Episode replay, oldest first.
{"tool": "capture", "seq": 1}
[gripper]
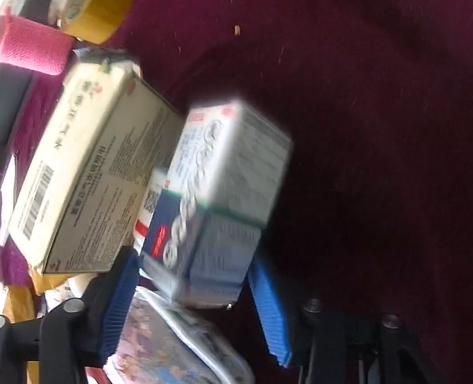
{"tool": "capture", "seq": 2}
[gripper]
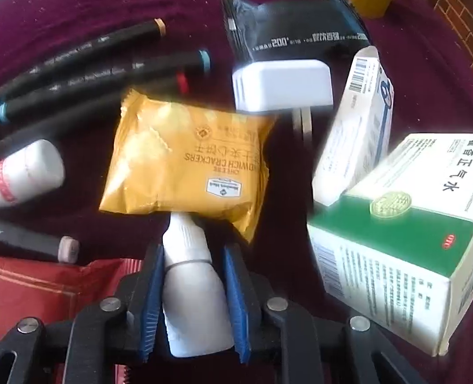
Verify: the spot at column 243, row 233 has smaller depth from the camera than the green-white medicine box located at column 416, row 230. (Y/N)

N.

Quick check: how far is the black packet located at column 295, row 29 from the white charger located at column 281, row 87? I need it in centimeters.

6.4

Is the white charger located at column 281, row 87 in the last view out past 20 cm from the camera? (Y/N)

N.

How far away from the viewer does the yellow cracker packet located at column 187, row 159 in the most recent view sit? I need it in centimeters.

11.4

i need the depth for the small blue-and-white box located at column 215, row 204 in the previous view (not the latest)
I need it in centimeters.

9.0

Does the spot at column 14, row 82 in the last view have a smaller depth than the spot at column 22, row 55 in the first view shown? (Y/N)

Y.

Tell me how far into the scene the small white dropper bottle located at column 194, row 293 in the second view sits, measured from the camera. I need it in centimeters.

9.1

